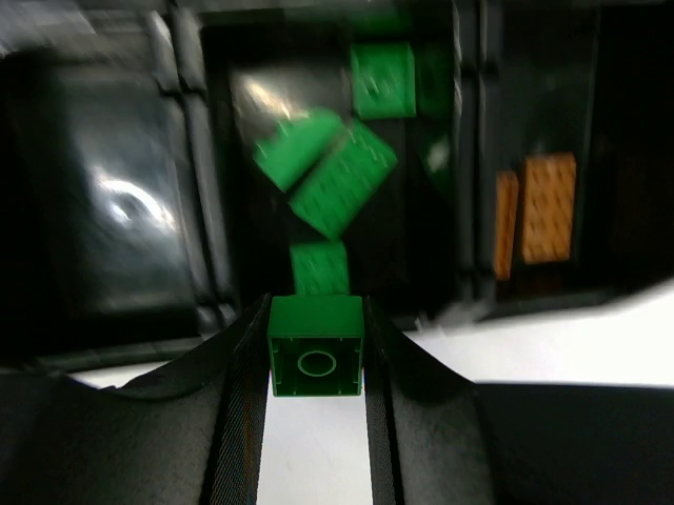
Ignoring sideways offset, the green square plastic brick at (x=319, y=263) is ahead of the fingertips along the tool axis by 7.0 cm.
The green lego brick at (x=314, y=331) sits 2.1 cm from the gripper's fingertips.
